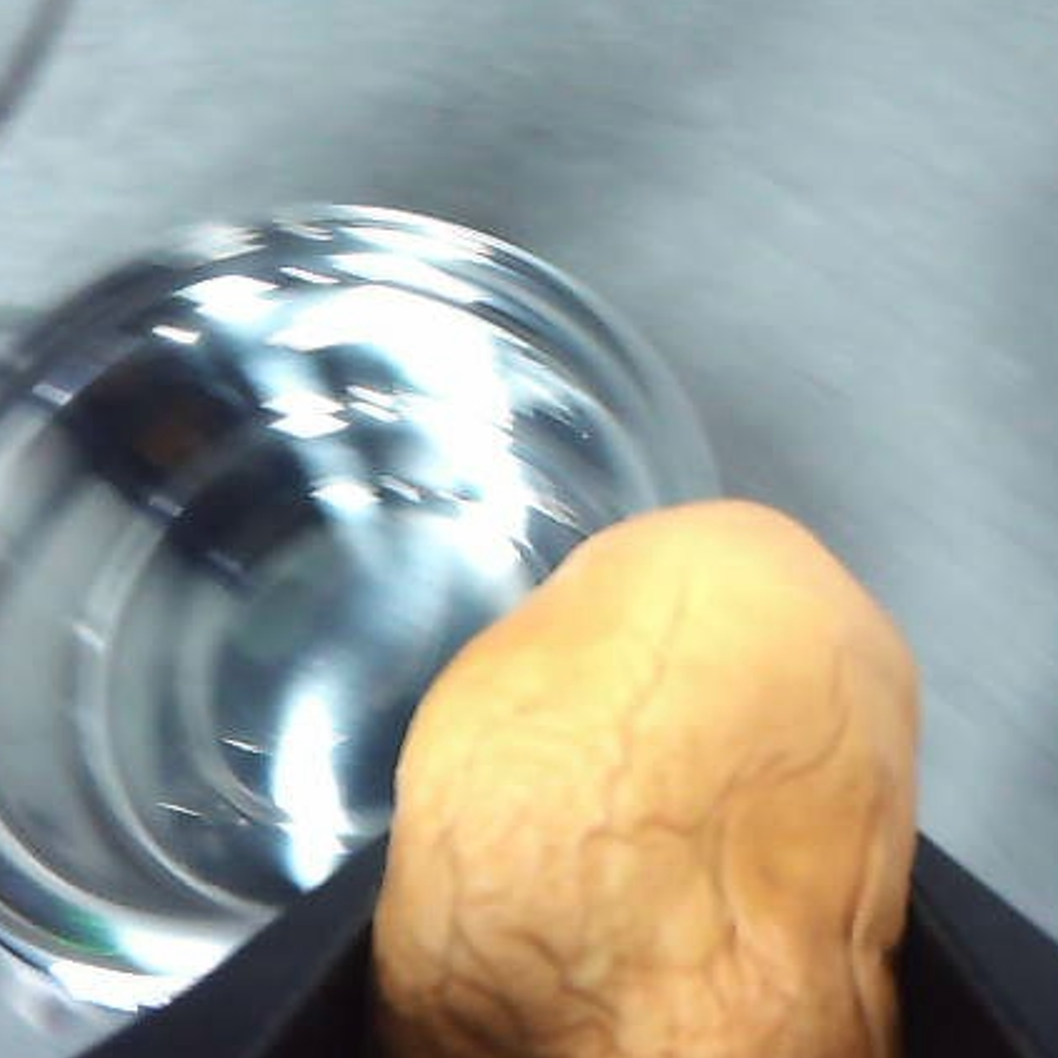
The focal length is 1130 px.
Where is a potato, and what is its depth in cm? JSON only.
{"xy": [639, 924], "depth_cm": 8.2}
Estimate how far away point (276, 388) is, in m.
0.393
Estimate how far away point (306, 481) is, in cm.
42.0
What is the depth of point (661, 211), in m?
0.521
